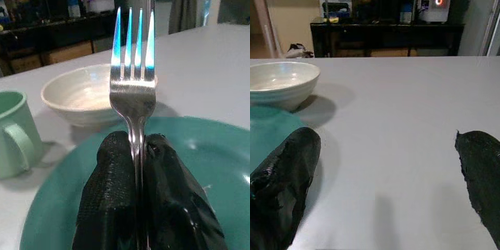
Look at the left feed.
closer to camera: the point at column 43, row 193 or the point at column 151, row 60? Tell me briefly.
The point at column 151, row 60 sits closer.
closer to camera: the point at column 230, row 176 or the fork located at column 134, row 99? Tell me briefly.
The fork located at column 134, row 99 sits closer.
closer to camera: the point at column 60, row 152 or the point at column 78, row 111? Tell me briefly.
The point at column 78, row 111 sits closer.
closer to camera: the point at column 183, row 116 or the point at column 18, row 210? Tell me briefly.
The point at column 18, row 210 sits closer.
distance from the fork located at column 134, row 99 to the point at column 183, row 116? Tell me briefly.
That's roughly 9.3 inches.
Based on this photo, what's the distance between the point at column 78, row 111 and the point at column 230, row 176? Tell me briefly.
About 6.6 inches apart.
What is the direct line distance between the point at column 18, row 210 and the point at column 43, row 193? Tell me briefly.
They're about 1.6 inches apart.
